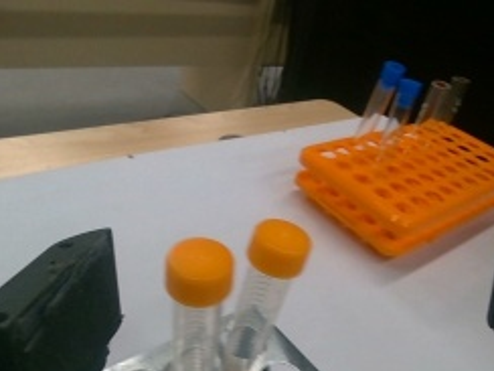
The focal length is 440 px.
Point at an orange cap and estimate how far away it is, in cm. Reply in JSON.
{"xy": [201, 258], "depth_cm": 13.2}
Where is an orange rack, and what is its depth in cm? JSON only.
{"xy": [399, 189], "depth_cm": 38.0}
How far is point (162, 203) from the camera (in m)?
0.37
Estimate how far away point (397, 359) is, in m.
0.29
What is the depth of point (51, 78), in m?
2.09
